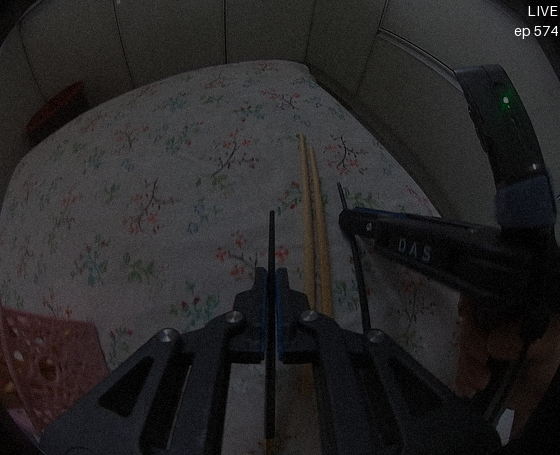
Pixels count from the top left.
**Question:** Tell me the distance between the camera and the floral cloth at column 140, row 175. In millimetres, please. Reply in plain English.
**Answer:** From the viewpoint of this photo, the floral cloth at column 140, row 175 is 180mm away.

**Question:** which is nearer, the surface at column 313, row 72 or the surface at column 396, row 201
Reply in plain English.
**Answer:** Between the surface at column 313, row 72 and the surface at column 396, row 201, the one more in the foreground is the surface at column 396, row 201.

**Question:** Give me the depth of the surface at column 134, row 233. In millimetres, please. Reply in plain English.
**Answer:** The depth of the surface at column 134, row 233 is 154mm.

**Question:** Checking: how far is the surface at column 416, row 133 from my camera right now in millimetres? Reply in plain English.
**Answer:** From the look of it, the surface at column 416, row 133 is 535mm from the camera.

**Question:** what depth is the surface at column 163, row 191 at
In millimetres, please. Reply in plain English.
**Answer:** The surface at column 163, row 191 has a depth from the camera of 175mm.

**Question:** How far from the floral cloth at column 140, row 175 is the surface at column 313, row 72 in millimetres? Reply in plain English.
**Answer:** From the surface at column 313, row 72 to the floral cloth at column 140, row 175 it is 1047mm.

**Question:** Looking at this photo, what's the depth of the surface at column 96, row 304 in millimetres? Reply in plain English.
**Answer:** The distance from the camera to the surface at column 96, row 304 comes out to 123mm.

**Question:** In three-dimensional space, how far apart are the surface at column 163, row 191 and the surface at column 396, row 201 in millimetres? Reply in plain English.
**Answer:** A straight line from the surface at column 163, row 191 to the surface at column 396, row 201 would be 221mm long.

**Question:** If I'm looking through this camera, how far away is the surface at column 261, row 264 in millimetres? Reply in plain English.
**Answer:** From the lens, the surface at column 261, row 264 is about 154mm away.

